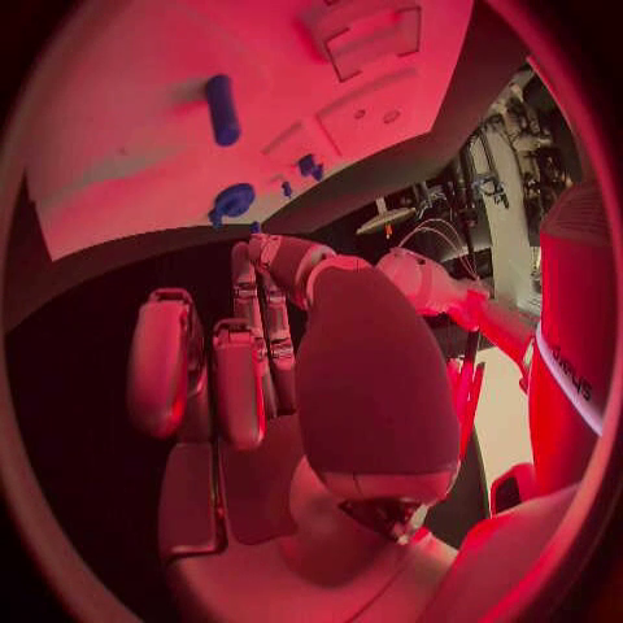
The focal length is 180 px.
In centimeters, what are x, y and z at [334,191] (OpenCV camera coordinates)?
(6.6, -23.3, 38.3)

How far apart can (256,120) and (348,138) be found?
0.423 feet

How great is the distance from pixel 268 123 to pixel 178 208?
140 millimetres

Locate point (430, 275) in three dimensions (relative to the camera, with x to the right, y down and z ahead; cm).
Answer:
(27.5, -6.3, 32.9)

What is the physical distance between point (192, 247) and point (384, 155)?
0.416 m

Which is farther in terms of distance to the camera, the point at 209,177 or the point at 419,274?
the point at 419,274

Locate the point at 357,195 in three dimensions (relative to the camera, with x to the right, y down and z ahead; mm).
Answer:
(154, -283, 474)

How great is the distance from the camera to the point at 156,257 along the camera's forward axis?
253 mm

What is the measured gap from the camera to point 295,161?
0.203m

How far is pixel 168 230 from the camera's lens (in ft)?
0.705

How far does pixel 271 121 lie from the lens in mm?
125

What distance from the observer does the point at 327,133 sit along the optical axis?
16.3cm

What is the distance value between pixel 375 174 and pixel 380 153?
10.9cm

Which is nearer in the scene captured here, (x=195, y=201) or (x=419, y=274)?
(x=195, y=201)

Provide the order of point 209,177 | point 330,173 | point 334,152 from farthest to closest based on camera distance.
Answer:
point 330,173, point 334,152, point 209,177

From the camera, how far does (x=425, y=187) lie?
90.8cm

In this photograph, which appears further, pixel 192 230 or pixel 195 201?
pixel 192 230

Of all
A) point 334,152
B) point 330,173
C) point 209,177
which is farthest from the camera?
point 330,173

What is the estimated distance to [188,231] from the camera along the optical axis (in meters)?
0.262

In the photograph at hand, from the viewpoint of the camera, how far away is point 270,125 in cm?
12.8

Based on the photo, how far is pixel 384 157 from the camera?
27.0cm

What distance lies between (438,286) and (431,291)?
0.092 feet

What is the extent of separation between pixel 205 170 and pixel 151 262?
0.715ft
